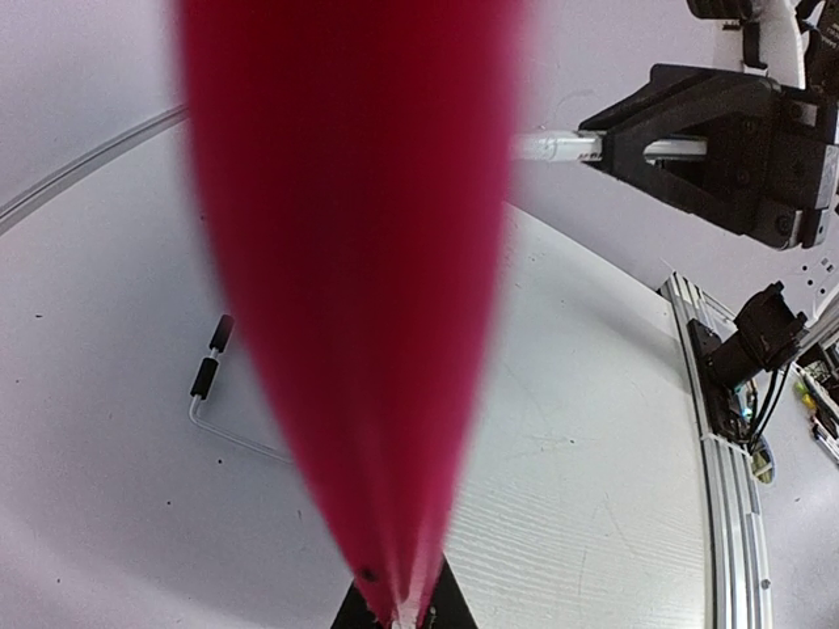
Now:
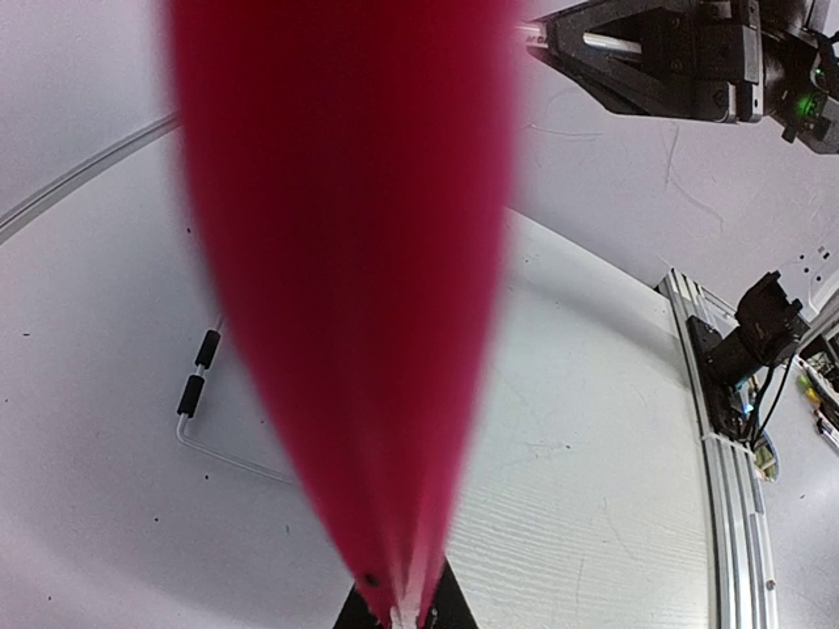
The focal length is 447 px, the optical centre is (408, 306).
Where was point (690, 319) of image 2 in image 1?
[690, 322]
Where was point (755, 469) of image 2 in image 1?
[752, 472]
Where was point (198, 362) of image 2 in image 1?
[212, 345]
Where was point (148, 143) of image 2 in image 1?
[158, 133]
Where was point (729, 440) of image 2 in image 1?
[727, 442]
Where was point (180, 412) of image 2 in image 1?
[193, 393]
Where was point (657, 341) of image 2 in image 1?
[658, 342]
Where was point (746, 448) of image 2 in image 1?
[743, 450]
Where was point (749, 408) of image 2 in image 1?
[747, 411]
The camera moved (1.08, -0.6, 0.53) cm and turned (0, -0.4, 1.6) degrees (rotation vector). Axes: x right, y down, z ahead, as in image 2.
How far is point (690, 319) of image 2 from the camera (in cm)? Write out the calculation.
Match in image 1: (690, 322)
Lens distortion: too large to triangulate
Depth ≈ 51.0 cm
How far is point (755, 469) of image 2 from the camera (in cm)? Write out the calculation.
Match in image 1: (752, 472)
Lens distortion: too large to triangulate
Depth ≈ 37.8 cm
